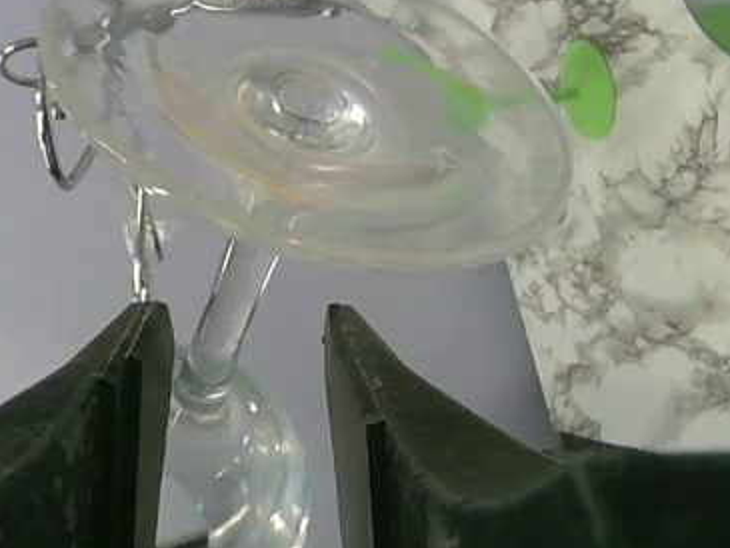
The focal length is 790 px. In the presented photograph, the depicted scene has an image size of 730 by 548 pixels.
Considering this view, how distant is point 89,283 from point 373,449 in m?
0.803

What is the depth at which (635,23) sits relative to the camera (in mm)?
518

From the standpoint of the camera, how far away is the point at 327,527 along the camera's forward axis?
83.9 cm

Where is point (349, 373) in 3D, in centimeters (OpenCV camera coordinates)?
(-0.2, 1.3, 10.6)

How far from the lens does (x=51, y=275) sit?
0.821 m

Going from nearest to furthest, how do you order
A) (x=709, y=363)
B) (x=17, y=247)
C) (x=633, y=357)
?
(x=709, y=363) → (x=633, y=357) → (x=17, y=247)

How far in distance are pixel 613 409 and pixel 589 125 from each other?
25.1cm

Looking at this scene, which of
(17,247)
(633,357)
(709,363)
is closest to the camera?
(709,363)

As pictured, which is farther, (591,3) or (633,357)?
(633,357)

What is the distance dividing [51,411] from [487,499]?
2.48 inches

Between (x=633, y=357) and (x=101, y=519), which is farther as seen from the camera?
(x=633, y=357)

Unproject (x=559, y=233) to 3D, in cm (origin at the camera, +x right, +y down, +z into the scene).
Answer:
(16.8, -3.7, 70.8)

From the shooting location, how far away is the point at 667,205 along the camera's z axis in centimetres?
54.0

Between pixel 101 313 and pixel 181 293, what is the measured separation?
0.089m

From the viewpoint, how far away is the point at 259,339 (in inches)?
33.45

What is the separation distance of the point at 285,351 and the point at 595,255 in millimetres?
349

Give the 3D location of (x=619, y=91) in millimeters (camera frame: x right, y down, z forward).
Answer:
(175, -127, 557)

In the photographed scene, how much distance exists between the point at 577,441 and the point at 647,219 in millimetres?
304

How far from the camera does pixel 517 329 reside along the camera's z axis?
2.935 feet

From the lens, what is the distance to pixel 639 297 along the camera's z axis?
60.7 cm

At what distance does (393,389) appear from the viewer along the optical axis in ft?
0.328

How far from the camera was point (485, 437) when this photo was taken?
8.6 centimetres
